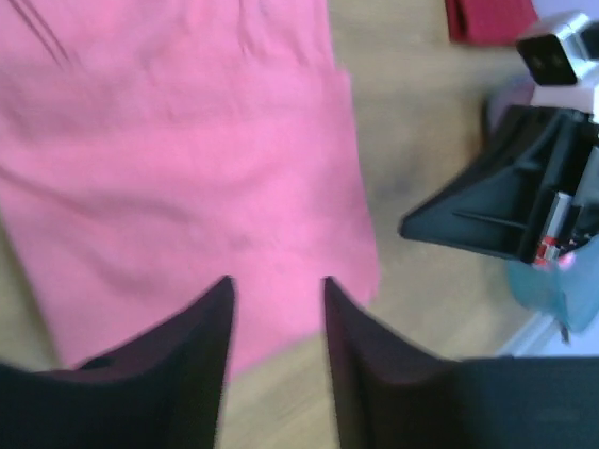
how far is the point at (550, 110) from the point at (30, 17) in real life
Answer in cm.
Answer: About 30.3cm.
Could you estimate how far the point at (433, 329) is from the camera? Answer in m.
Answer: About 0.452m.
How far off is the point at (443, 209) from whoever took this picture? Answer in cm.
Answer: About 28.6cm.
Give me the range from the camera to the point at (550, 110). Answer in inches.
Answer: About 10.7in.
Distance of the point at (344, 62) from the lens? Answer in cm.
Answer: About 35.7cm.
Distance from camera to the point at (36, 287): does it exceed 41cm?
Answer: Nope.
